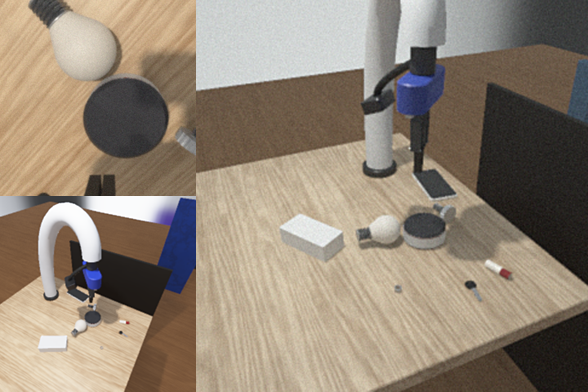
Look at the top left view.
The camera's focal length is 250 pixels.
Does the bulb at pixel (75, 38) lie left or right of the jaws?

left

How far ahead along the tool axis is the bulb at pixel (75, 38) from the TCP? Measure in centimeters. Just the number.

10

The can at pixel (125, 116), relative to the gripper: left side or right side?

right

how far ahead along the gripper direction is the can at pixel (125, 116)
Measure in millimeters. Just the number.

120

